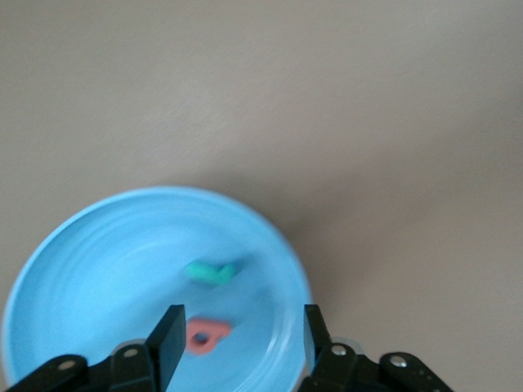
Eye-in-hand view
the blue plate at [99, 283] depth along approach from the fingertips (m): 0.055
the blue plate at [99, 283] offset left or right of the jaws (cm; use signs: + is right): -10.5
